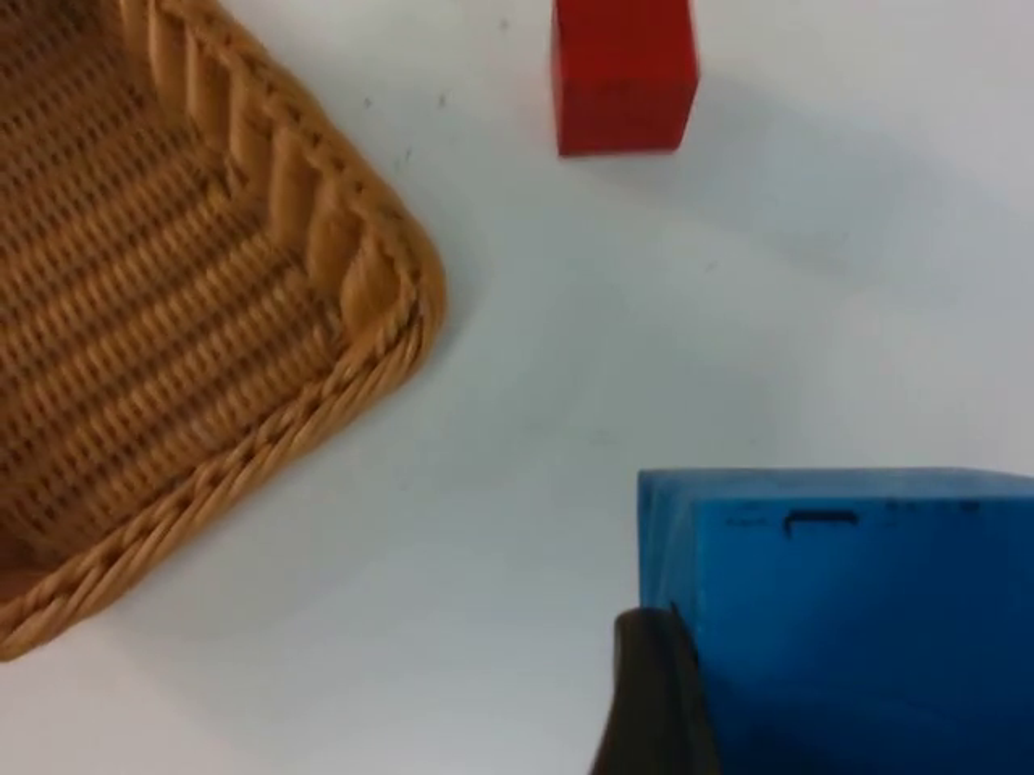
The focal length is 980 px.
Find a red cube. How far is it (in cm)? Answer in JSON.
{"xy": [624, 73], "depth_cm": 34.9}
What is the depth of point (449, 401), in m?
0.360
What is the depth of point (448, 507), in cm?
34.8
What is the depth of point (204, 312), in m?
0.361
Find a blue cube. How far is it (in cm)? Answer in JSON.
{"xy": [842, 614], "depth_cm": 10.3}
